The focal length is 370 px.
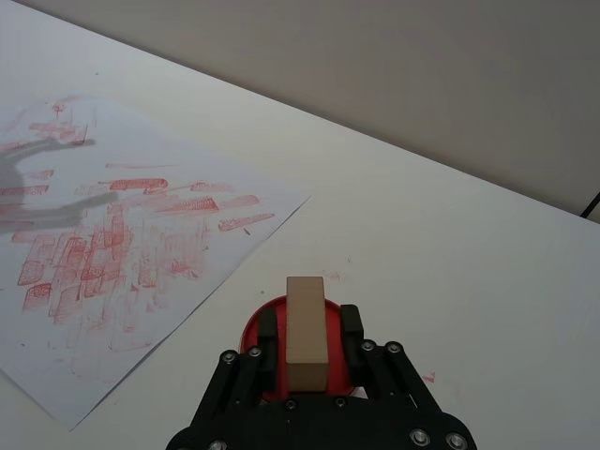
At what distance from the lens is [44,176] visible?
0.896 ft

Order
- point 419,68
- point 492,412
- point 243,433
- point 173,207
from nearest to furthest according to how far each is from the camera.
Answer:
point 243,433
point 492,412
point 173,207
point 419,68

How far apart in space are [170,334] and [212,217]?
9.2 cm

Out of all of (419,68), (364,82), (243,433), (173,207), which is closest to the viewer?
(243,433)

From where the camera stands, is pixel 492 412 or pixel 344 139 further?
pixel 344 139

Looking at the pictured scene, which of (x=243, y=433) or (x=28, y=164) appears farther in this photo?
(x=28, y=164)

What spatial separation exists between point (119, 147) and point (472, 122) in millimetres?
317

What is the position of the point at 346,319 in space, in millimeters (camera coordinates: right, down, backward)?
(19, 41, -160)

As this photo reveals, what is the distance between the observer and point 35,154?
292mm

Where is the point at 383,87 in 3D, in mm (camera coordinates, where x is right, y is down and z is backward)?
(81, -136, -363)

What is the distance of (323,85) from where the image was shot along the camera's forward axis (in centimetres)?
39.0

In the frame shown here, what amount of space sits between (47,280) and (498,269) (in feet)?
0.938

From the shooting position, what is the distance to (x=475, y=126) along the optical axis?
34.2 centimetres

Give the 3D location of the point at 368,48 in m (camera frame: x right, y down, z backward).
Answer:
(0.064, -0.169, -0.351)

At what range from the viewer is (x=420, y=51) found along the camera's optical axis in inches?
13.06

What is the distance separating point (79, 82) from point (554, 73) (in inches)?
17.87

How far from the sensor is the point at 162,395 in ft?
0.556

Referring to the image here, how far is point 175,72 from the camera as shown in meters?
0.434

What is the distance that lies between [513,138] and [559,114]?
1.49 inches

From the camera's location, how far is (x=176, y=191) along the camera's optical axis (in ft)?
0.906

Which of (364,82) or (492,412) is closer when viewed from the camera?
(492,412)

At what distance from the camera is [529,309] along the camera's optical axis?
0.763 ft

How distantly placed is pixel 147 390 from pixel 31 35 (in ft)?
1.701
